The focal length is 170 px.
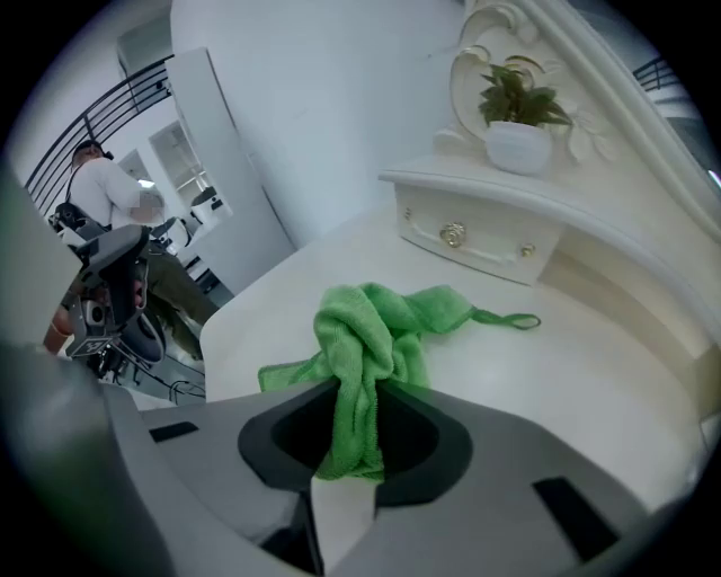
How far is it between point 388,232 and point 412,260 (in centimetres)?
7.7

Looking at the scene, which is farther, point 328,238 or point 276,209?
point 276,209

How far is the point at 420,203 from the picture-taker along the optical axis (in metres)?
0.159

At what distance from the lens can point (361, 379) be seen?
0.098m

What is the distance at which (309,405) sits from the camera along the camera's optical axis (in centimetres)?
6.9

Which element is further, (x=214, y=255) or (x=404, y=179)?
(x=214, y=255)

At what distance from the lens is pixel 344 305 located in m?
0.106

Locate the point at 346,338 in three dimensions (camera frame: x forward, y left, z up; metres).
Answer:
(0.102, 0.008, -0.029)

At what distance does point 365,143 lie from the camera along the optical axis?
300mm

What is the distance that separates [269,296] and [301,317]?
0.230 feet

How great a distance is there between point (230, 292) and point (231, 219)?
3.568ft

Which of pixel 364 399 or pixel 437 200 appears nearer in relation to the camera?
pixel 364 399

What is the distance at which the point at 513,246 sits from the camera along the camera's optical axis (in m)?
0.115

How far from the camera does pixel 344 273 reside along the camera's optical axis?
208 mm

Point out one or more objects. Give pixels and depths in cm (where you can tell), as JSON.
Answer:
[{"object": "person", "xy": [107, 192]}, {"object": "small drawer", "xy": [479, 234], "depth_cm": 13.1}, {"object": "cloth", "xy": [372, 334], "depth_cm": 10.2}, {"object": "tabletop", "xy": [552, 383]}, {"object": "potted plant", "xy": [516, 133]}]

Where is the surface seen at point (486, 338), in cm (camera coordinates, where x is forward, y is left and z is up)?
(11.7, -10.2, -3.9)

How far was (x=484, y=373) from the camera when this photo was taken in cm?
10.2

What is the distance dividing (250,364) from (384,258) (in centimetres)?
19.3
